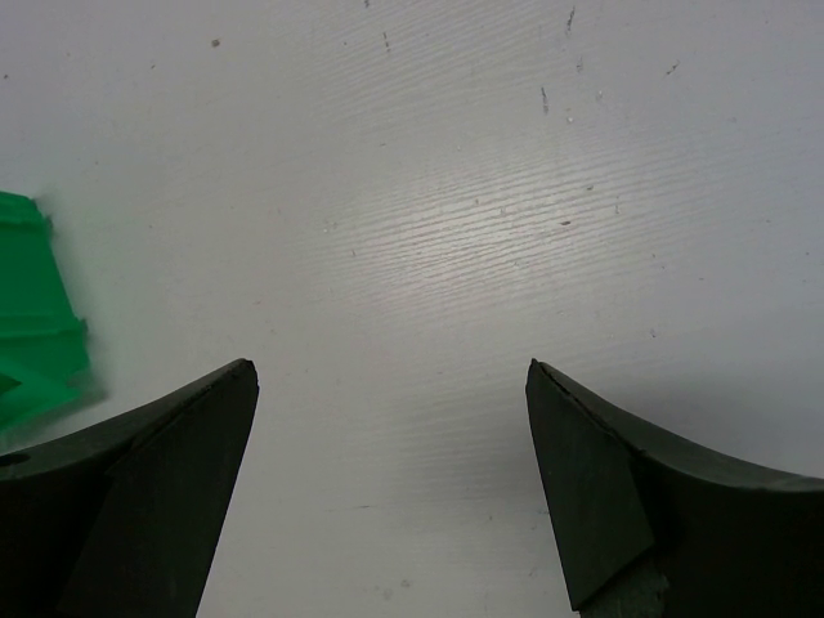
The green tray near column 34, row 322 sits 13 inches from the gripper's fingertips.
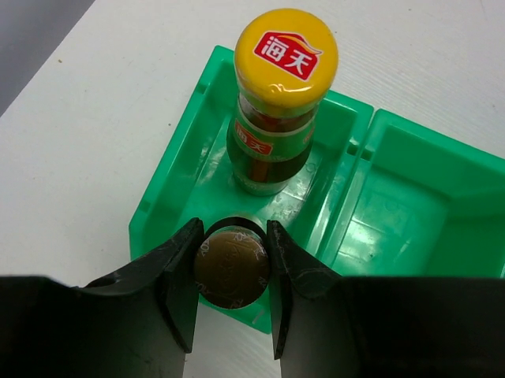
The yellow cap sits 3 inches from the gripper's fingertips.
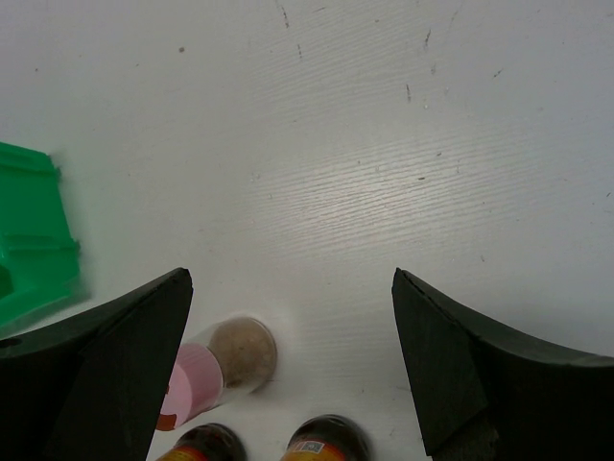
The pink-capped bottle near column 216, row 365 sits 5 inches from the gripper's fingertips.
